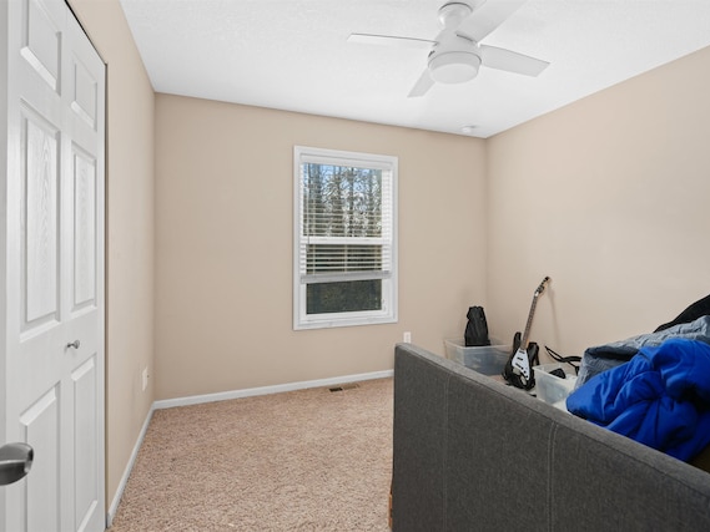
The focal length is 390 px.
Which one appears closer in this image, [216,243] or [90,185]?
[90,185]

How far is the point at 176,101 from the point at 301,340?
223cm

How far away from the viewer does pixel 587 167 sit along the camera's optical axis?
3.20 m

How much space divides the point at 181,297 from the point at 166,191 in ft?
2.79

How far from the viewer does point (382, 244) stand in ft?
12.8

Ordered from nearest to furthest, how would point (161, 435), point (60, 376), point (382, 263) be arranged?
point (60, 376) < point (161, 435) < point (382, 263)

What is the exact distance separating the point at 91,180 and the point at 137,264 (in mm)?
976

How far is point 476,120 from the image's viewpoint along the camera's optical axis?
370 cm

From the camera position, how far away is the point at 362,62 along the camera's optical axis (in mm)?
2599

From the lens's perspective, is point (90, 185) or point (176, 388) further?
point (176, 388)

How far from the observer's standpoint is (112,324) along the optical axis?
1819mm

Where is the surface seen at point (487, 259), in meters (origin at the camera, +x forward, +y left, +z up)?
(4.29, -1.43, 0.07)

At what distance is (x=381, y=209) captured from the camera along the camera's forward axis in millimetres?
3895

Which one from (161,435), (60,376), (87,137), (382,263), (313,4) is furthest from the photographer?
(382,263)

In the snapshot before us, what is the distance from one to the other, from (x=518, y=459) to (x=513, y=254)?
3.29 metres

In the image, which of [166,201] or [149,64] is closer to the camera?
[149,64]

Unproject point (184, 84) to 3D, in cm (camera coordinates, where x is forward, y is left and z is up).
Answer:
(289, 127, 135)

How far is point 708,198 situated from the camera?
2.45 meters

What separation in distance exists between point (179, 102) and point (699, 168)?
3.66 meters

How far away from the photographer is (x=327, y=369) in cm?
361

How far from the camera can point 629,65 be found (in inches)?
104

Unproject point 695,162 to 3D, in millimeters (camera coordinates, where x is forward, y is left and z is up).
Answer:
(2503, -2129, 648)

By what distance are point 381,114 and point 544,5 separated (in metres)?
1.67
